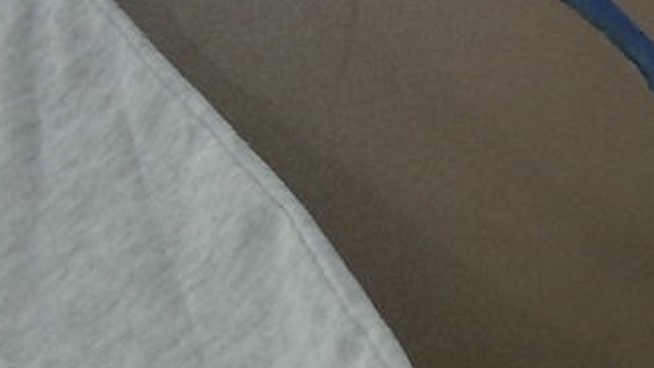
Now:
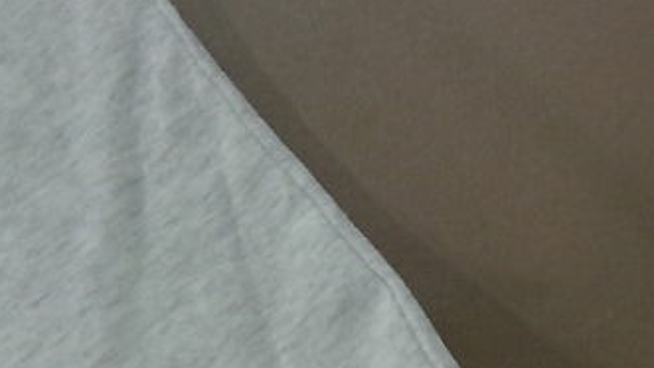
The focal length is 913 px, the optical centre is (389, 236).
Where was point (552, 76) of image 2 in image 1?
[455, 207]
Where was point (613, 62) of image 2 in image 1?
[519, 193]
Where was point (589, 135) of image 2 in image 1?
[494, 273]
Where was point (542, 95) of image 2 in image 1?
[444, 228]
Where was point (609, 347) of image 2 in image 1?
out of view
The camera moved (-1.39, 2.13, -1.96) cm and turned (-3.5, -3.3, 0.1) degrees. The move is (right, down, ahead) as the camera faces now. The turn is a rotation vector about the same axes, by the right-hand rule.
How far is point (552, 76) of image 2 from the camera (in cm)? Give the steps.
In image 1: (455, 207)
Lens distortion: small
Without the rotation = (455, 207) rotated by (3.5, 3.3, -0.1) degrees = (508, 150)
Parallax in y = 150 − 76 = 74 px
Pixels from centre = 150 − 236 = -86 px
Depth = (focal length × move down − pixels from centre × move ahead) ÷ parallax = (913 × 2.13 − (-86) × (-1.96)) ÷ 74 = (1944.69 − 168.56) ÷ 74 = 1776.13 ÷ 74 = 24.0 cm
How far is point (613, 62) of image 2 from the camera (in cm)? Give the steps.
In image 1: (519, 193)
Lens distortion: small
Without the rotation = (519, 193) rotated by (3.5, 3.3, -0.1) degrees = (574, 136)
Parallax in y = 136 − 62 = 74 px
Pixels from centre = 136 − 236 = -100 px
Depth = (focal length × move down − pixels from centre × move ahead) ÷ parallax = (913 × 2.13 − (-100) × (-1.96)) ÷ 74 = (1944.69 − 196) ÷ 74 = 1748.69 ÷ 74 = 23.6 cm
